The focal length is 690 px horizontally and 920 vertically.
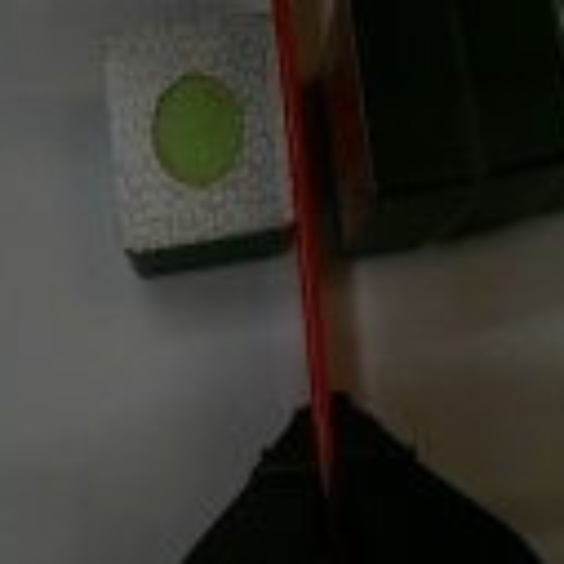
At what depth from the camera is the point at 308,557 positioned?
9.0cm

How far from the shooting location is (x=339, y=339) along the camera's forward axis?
14.9cm

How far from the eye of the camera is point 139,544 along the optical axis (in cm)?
14.1

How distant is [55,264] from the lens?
14.7 cm

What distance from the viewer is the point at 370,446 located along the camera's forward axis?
11.7 cm

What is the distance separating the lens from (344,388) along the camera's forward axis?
148 millimetres

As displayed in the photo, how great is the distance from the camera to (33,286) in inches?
5.75

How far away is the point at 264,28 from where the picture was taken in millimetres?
134

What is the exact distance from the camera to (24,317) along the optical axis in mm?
145
